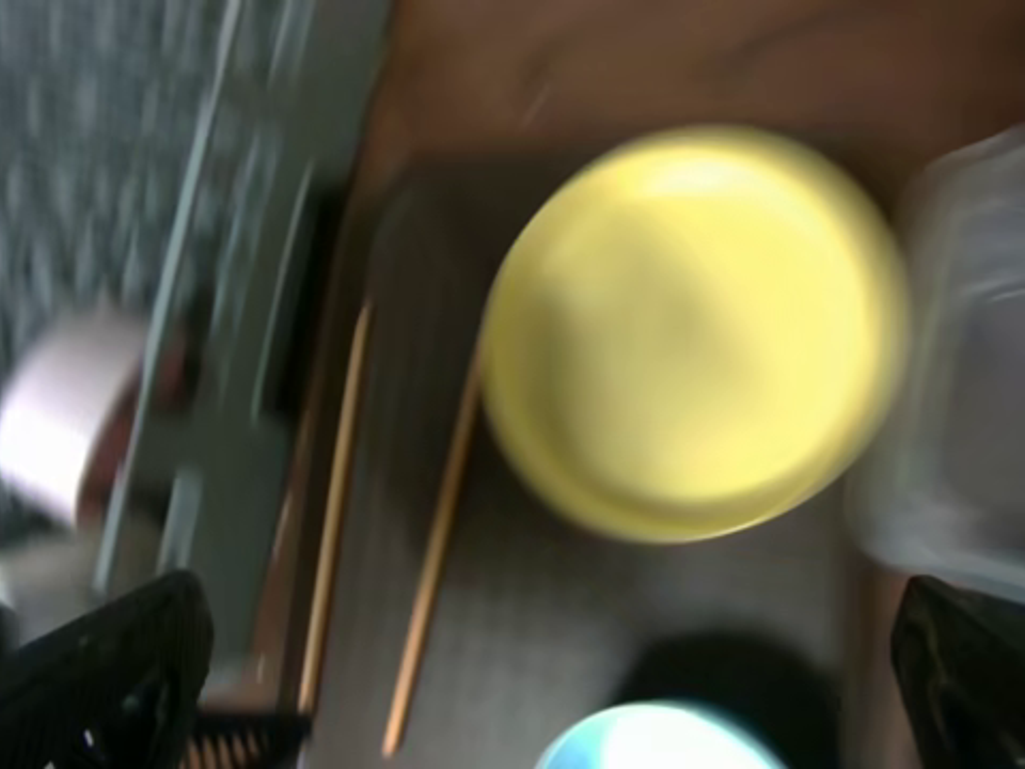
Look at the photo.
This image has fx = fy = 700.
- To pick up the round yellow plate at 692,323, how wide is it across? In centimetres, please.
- 20.9 centimetres.
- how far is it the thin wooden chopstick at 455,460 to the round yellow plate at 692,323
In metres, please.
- 0.146 metres.
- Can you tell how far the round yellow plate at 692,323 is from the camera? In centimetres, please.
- 33.5 centimetres.
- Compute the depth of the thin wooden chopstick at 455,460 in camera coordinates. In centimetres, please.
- 37.8 centimetres.
